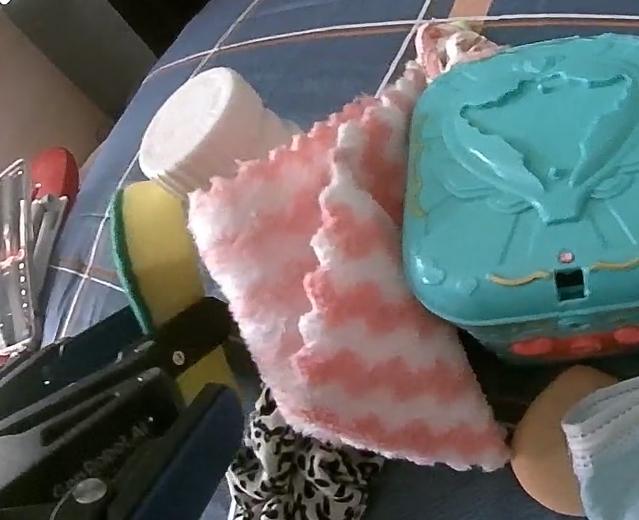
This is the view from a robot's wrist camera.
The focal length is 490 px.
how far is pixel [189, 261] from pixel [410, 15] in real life 8.9 in
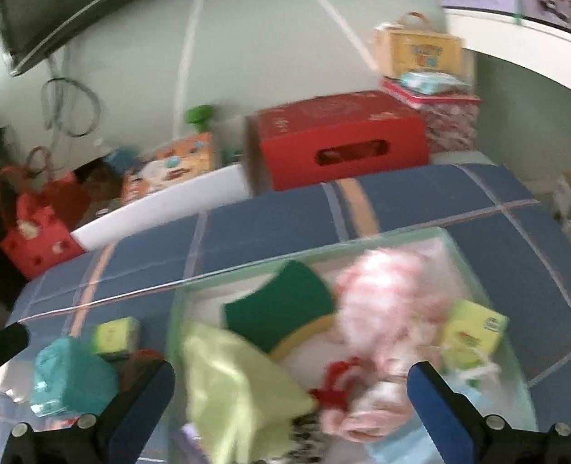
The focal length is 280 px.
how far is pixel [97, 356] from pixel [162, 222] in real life 12.2 in
